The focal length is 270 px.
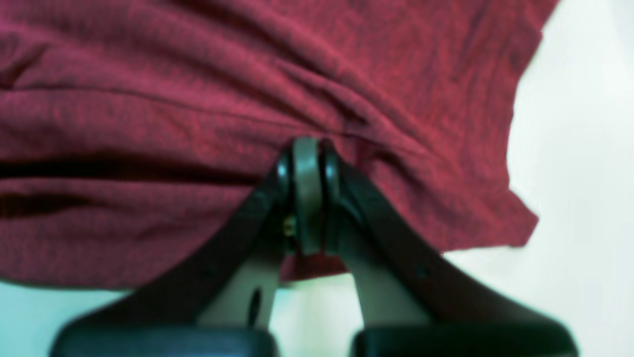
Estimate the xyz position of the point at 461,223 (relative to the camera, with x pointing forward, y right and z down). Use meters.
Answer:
(0.126, 0.067, 0.021)

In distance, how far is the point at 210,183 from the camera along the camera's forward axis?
4.40 inches

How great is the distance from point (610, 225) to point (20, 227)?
0.27 m

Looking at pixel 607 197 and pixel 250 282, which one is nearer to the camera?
pixel 250 282

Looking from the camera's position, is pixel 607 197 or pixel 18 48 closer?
pixel 18 48

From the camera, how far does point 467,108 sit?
0.13 metres

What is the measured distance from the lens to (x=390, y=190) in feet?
0.41

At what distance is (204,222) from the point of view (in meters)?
0.11

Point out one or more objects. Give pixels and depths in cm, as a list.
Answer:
- t-shirt (198,99): 10.8 cm

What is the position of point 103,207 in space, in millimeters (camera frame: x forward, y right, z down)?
(105, -84, 11)

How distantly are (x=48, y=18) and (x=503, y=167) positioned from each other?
0.673ft

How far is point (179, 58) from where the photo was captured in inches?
4.27

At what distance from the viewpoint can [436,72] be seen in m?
0.13

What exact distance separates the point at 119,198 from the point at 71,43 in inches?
2.47

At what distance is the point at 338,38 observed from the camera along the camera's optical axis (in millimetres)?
122

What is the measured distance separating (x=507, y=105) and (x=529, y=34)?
38mm

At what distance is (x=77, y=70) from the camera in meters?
0.10

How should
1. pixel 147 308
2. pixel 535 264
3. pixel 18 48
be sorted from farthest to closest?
pixel 535 264
pixel 18 48
pixel 147 308
